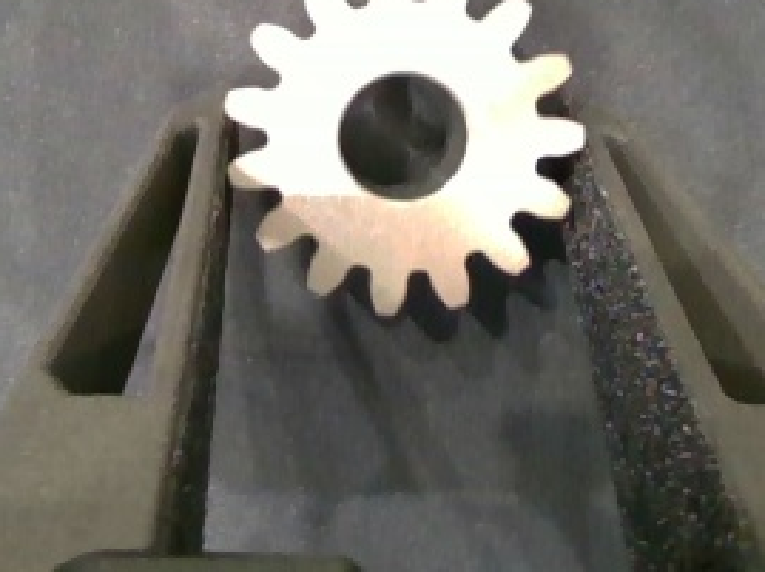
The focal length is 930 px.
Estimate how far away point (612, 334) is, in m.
0.100
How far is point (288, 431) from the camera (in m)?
0.140
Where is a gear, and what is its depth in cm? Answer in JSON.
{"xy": [393, 231], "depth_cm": 10.6}
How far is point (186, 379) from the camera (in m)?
0.079
